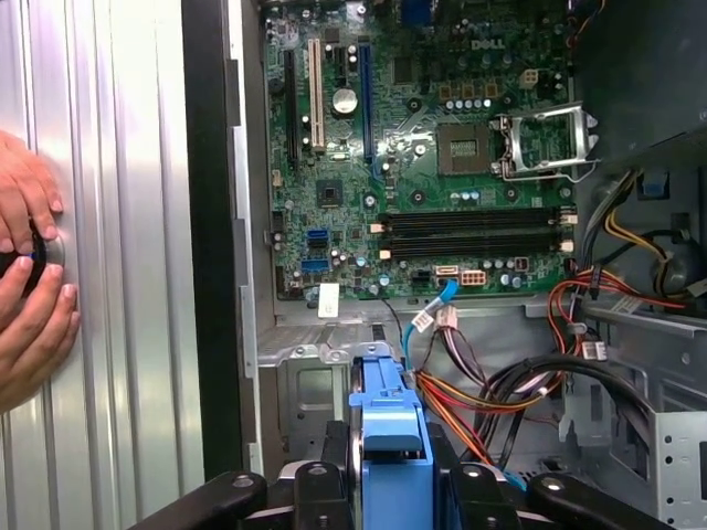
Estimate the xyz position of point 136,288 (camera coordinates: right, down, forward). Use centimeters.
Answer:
(-19.1, 1.6, 38.1)

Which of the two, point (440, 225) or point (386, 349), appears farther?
point (440, 225)

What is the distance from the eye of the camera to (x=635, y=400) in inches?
10.01

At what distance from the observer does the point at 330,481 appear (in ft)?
0.33

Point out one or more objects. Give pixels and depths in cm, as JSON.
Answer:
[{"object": "green motherboard", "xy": [442, 165], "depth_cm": 35.2}, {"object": "small white sticker", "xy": [327, 298], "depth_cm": 29.9}, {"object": "processor socket", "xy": [461, 148], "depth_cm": 35.2}]

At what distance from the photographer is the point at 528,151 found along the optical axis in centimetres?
35.0

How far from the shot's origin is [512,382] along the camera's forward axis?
31.4cm

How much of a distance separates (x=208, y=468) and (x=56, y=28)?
400mm

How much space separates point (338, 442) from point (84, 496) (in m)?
0.38

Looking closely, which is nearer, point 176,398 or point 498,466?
point 498,466

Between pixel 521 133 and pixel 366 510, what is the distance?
0.32 metres

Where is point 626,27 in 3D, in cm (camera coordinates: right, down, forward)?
(17.8, -15.9, 28.2)

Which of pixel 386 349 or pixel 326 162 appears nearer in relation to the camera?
pixel 386 349

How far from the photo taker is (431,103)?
35.3 cm

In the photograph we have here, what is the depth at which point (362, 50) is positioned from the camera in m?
0.35

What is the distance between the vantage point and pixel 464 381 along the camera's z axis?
36.5 centimetres

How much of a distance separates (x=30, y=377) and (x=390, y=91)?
383 mm

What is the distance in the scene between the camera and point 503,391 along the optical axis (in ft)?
1.03
